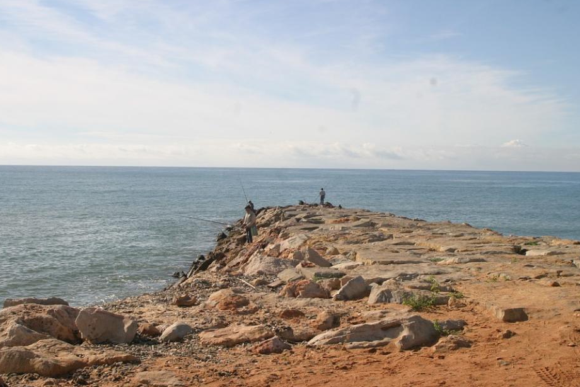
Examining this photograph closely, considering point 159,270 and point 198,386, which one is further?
point 159,270

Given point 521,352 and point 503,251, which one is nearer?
point 521,352

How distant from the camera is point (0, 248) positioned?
2293 centimetres

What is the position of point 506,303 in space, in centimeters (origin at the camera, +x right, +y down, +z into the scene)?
(284, 145, 733)

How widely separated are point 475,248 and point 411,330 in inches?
243

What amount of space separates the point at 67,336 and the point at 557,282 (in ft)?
22.8

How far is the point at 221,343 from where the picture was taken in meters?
6.75

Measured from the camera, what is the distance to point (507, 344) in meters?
6.07

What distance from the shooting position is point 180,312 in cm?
860

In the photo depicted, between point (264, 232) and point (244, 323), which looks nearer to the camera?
point (244, 323)

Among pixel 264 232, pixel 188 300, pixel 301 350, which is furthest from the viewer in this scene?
pixel 264 232

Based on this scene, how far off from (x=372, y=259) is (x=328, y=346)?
4.84 m

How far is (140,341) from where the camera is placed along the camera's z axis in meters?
6.98

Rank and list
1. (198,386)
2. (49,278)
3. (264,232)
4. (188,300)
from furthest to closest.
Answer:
(264,232) > (49,278) > (188,300) > (198,386)

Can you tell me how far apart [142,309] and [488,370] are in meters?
5.73

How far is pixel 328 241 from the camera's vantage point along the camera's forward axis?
48.5 ft

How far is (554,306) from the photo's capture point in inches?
279

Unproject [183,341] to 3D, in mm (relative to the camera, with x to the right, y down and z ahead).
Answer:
(-1321, 1847, 6948)

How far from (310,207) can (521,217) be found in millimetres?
21304

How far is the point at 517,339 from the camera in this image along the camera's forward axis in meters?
6.19

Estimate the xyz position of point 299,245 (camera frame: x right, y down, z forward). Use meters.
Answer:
(0.25, 1.41, 15.14)

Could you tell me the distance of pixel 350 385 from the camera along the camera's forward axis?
527cm

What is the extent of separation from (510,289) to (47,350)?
628cm
